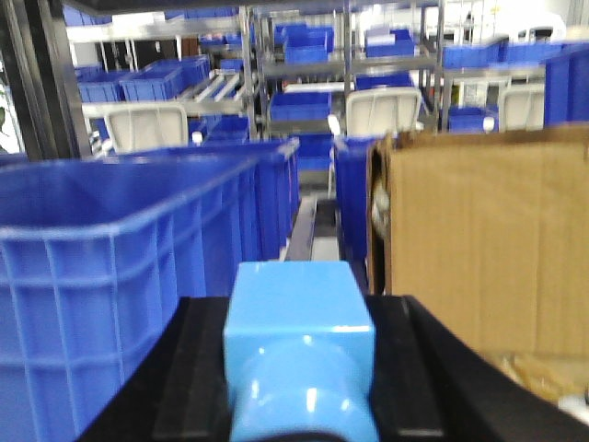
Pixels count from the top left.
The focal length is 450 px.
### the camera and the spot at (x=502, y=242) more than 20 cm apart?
yes

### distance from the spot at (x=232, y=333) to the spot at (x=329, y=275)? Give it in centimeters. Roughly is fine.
3 cm

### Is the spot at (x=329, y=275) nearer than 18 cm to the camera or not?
yes

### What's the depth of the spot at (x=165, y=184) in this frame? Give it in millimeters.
659 mm

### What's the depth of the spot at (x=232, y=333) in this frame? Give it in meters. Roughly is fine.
0.09 m

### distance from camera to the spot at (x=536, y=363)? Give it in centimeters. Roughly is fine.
35 cm

